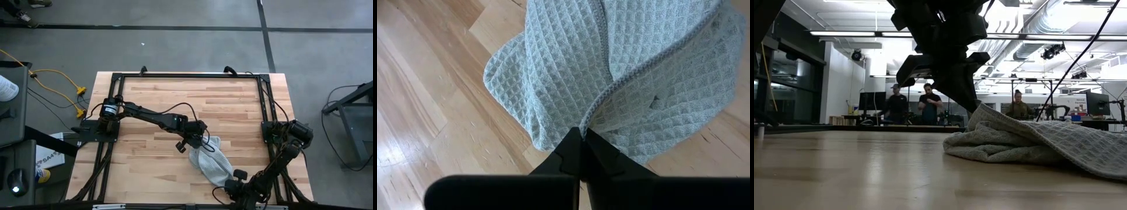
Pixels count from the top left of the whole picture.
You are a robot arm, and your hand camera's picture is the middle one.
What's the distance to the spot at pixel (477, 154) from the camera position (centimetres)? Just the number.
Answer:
19.1
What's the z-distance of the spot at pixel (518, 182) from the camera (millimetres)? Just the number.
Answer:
35
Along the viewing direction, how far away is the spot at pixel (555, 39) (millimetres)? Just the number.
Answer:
143
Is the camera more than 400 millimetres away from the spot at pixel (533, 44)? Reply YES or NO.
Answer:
NO
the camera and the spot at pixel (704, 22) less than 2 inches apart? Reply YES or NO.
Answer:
NO
